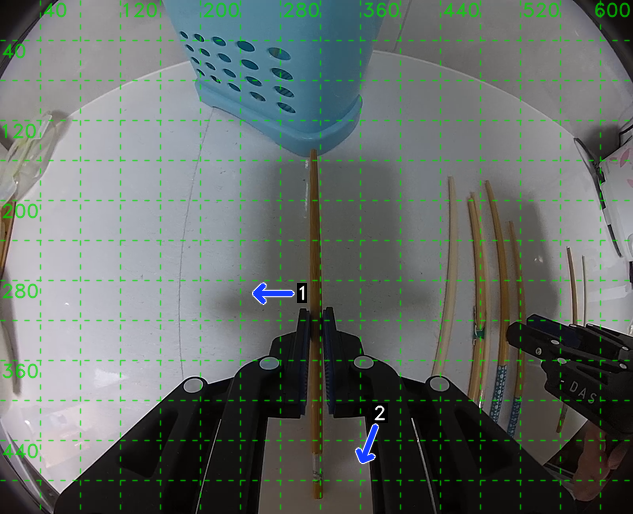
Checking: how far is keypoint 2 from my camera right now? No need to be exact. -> 129 millimetres
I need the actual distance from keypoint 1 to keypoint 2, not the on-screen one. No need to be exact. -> 145 millimetres
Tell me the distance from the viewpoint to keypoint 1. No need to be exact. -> 151 millimetres
